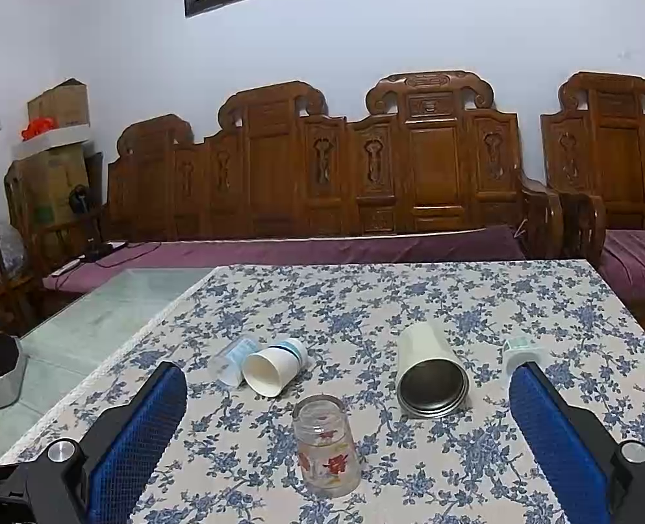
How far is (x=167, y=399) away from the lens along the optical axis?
0.10 metres

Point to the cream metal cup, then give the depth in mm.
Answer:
(432, 371), 491 mm

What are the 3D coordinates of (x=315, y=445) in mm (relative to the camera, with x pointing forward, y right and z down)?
(357, -9, 176)

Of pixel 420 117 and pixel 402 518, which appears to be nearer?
pixel 402 518

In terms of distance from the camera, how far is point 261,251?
1.57 meters

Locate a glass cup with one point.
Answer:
[328,445]

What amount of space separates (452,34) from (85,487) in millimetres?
1744

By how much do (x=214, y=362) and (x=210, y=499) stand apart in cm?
24.8

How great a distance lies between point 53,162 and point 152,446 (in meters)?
2.26

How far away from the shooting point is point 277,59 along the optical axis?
1634mm

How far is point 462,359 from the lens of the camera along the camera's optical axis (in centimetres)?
57.7

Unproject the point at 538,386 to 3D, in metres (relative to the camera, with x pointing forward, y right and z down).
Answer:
(0.095, 0.059, 0.035)

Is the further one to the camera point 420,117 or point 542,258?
point 420,117

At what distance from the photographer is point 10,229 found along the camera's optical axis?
1.61 metres

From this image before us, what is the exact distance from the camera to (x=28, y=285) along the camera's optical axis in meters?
1.65

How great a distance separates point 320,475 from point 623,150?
5.383ft

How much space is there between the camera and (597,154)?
128.7 centimetres

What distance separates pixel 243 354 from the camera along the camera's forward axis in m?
0.59

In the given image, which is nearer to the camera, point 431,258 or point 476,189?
point 431,258
